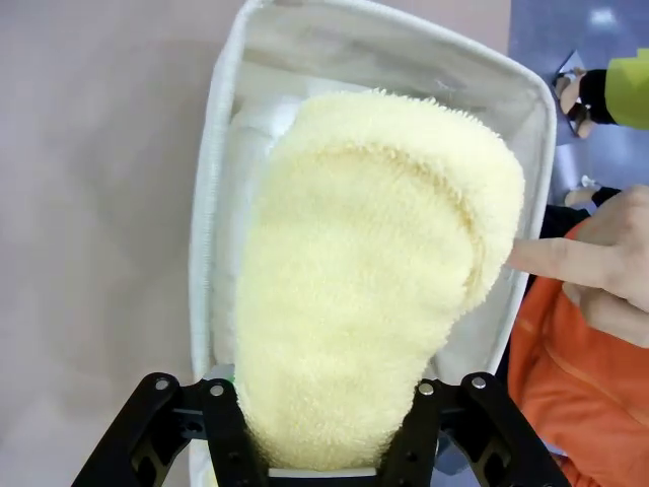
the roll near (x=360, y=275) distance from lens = 8.2cm
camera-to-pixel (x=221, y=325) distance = 31.7cm
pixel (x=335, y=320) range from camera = 8.3cm
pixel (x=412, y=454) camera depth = 8.0cm
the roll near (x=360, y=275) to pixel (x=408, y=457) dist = 4.7cm
